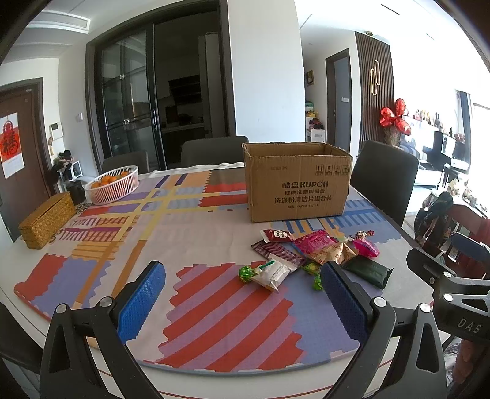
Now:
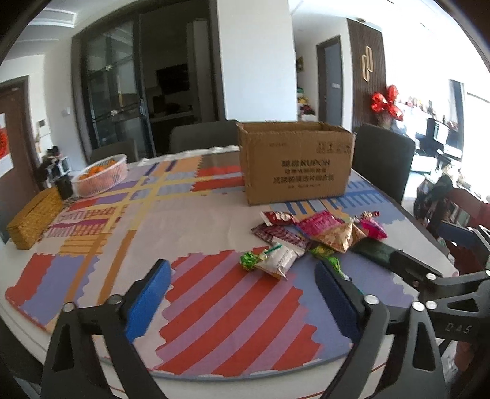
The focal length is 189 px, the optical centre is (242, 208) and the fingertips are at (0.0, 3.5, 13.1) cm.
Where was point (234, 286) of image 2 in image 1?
[231, 295]
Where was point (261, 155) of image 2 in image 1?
[263, 177]
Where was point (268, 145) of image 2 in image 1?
[270, 168]
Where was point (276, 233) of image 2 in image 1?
[273, 250]
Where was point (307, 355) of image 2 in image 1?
[290, 359]
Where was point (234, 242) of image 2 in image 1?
[235, 256]
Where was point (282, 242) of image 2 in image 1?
[277, 258]
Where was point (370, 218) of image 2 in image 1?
[362, 238]
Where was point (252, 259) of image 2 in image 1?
[249, 272]
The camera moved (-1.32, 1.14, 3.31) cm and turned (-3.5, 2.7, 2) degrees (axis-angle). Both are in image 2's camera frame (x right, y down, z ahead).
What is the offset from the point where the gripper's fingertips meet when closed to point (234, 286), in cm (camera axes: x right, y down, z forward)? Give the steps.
In image 1: (231, 295)
Lens distortion: small
Corrected for the turn = (231, 295) rotated by (3.5, -2.7, -2) degrees = (225, 282)
Disparity in x = 225 - 234 = -9 px, too small to triangulate
Depth ≈ 23.6 cm
Right of the camera ≈ -1.1 cm
Down from the camera ≈ 10.3 cm
Offset = (right, down, depth) - fingertips = (-1.1, 10.3, 23.6) - (0.0, 3.5, 13.1) = (-1.1, 6.8, 10.5) cm
Between the fingers? no
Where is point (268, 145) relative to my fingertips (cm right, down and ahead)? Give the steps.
In image 1: (270, 168)
Lens distortion: too large to triangulate
Depth ≈ 32.1 cm
Right of the camera ≈ 4.6 cm
Down from the camera ≈ -11.2 cm
Offset = (right, down, depth) - fingertips = (4.6, -11.2, 32.1) - (0.0, 3.5, 13.1) = (4.6, -14.7, 19.0) cm
Between the fingers? no
